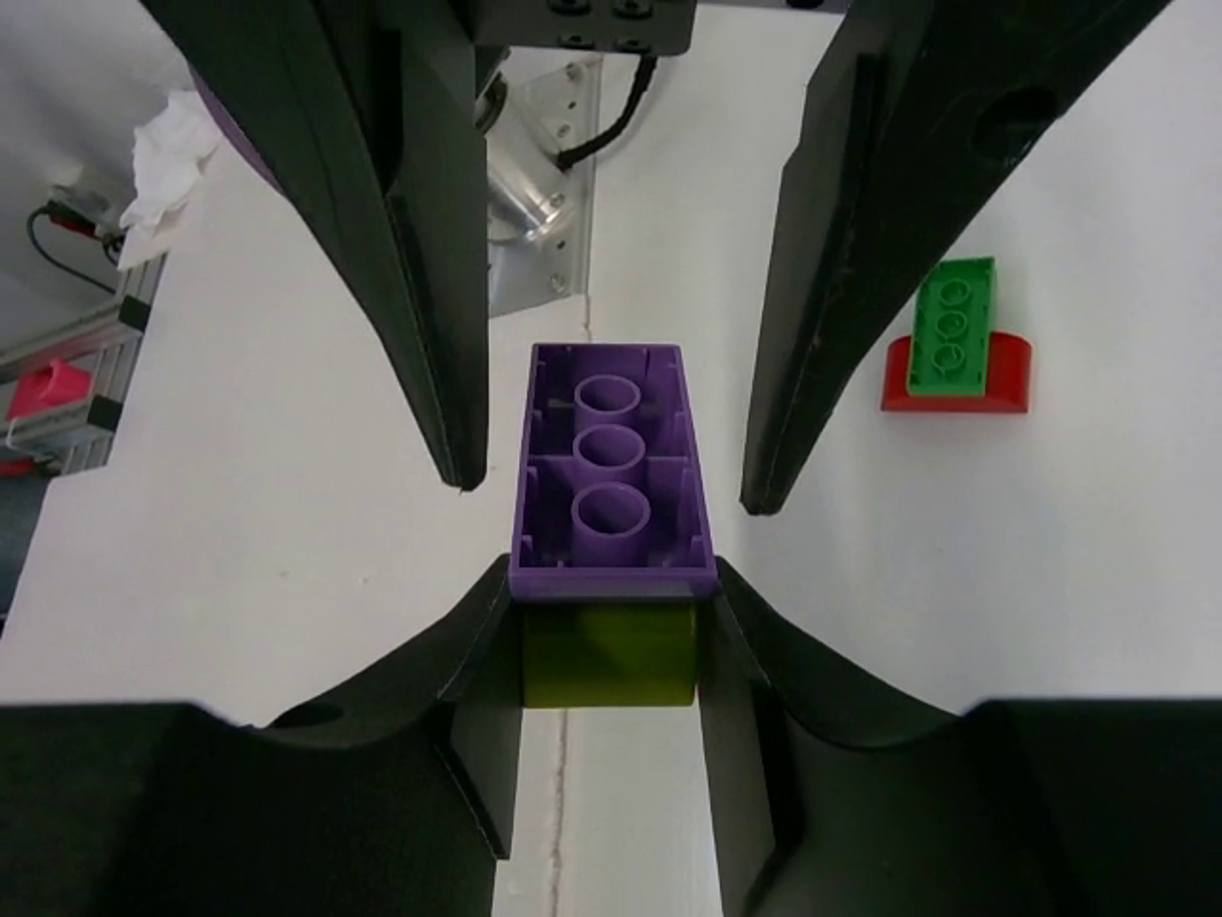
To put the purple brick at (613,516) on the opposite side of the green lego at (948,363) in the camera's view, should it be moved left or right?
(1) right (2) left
(1)
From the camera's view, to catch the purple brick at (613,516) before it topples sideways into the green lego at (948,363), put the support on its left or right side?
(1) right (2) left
(1)
